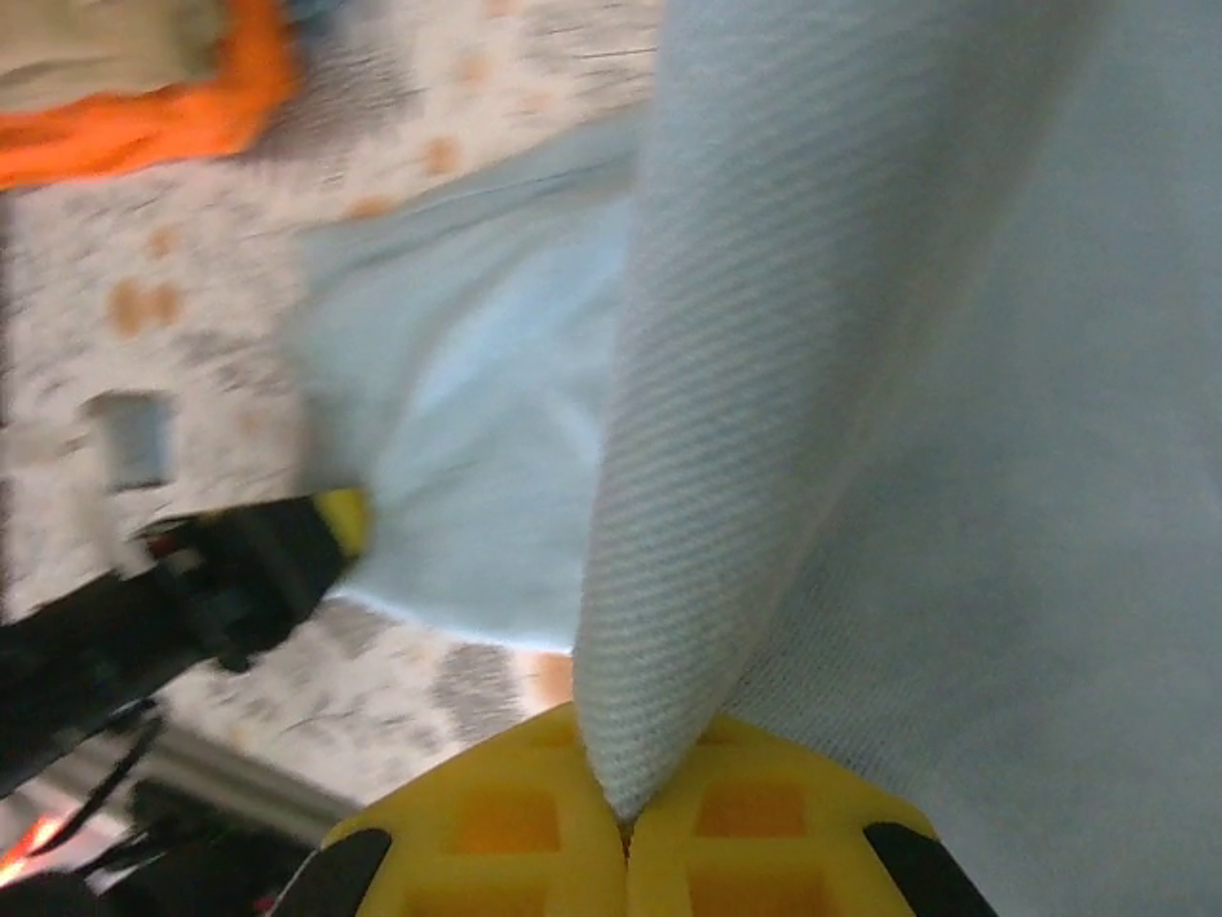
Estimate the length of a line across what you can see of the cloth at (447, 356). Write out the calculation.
True size ≈ 22.2 cm
Edges: (412, 620), (472, 177)
Apparent size = √((472 - 412)² + (620 - 177)²) = 447 px
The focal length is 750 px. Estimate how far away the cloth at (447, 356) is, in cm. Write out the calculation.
Distance from the camera = focal length × true size / apparent size = 750 × 22.2 / 447 = 37.2 cm
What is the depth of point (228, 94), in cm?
35.0
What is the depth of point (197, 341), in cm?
45.9
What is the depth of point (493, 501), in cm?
36.4
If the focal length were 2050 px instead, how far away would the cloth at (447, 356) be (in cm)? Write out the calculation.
Distance from the camera = focal length × true size / apparent size = 2050 × 22.2 / 447 = 101.8 cm
